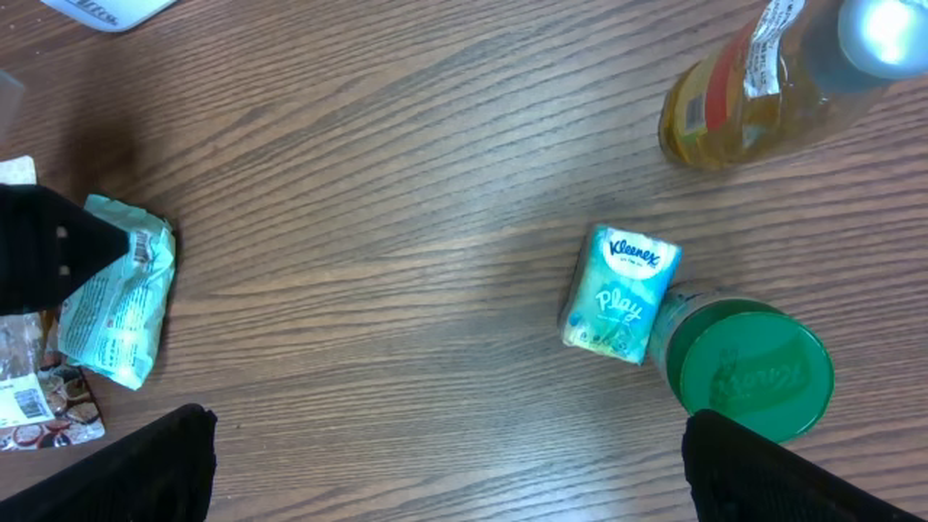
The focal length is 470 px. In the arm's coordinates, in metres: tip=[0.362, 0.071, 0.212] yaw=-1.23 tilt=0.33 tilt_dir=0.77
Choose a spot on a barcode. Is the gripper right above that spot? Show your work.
Barcode: pixel (31, 400)
Where the gripper would land: (508, 271)
Offset right in the image ≈ -0.359 m
Offset up in the image ≈ -0.108 m
Image right, in the arm's axes = (cos(yaw), sin(yaw)) = (cos(-1.23), sin(-1.23)) = (0.334, -0.942)
Image up, in the arm's axes = (-sin(yaw), cos(yaw)) = (0.942, 0.334)
Move = offset right × image right + offset up × image up = -0.359 × (0.334, -0.942) + (-0.108) × (0.942, 0.334) = (-0.222, 0.302) m
Goal = tip + move = (0.362, 0.071) + (-0.222, 0.302) = (0.140, 0.373) m
Distance to move = √((-0.222)² + 0.302²) = 0.375 m
Lined up (within 0.02 m)? 0.375 ≥ 0.02, so no
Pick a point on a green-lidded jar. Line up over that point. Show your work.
Green-lidded jar: pixel (743, 361)
Where the gripper would land: (508, 271)
Offset right in the image ≈ 0.111 m
Offset up in the image ≈ -0.027 m
Image right, in the arm's axes = (cos(yaw), sin(yaw)) = (cos(-1.23), sin(-1.23)) = (0.334, -0.942)
Image up, in the arm's axes = (-sin(yaw), cos(yaw)) = (0.942, 0.334)
Move = offset right × image right + offset up × image up = 0.111 × (0.334, -0.942) + (-0.027) × (0.942, 0.334) = (0.012, -0.114) m
Goal = tip + move = (0.362, 0.071) + (0.012, -0.114) = (0.374, -0.043) m
Distance to move = √(0.012² + (-0.114)²) = 0.115 m
Lined up already (within 0.02 m)? 0.115 ≥ 0.02, so no
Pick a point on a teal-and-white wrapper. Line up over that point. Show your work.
Teal-and-white wrapper: pixel (113, 309)
Where the gripper would land: (508, 271)
Offset right in the image ≈ -0.282 m
Offset up in the image ≈ -0.034 m
Image right, in the arm's axes = (cos(yaw), sin(yaw)) = (cos(-1.23), sin(-1.23)) = (0.334, -0.942)
Image up, in the arm's axes = (-sin(yaw), cos(yaw)) = (0.942, 0.334)
Move = offset right × image right + offset up × image up = -0.282 × (0.334, -0.942) + (-0.034) × (0.942, 0.334) = (-0.126, 0.254) m
Goal = tip + move = (0.362, 0.071) + (-0.126, 0.254) = (0.236, 0.325) m
Distance to move = √((-0.126)² + 0.254²) = 0.284 m
Lined up already (within 0.02 m)? 0.284 ≥ 0.02, so no
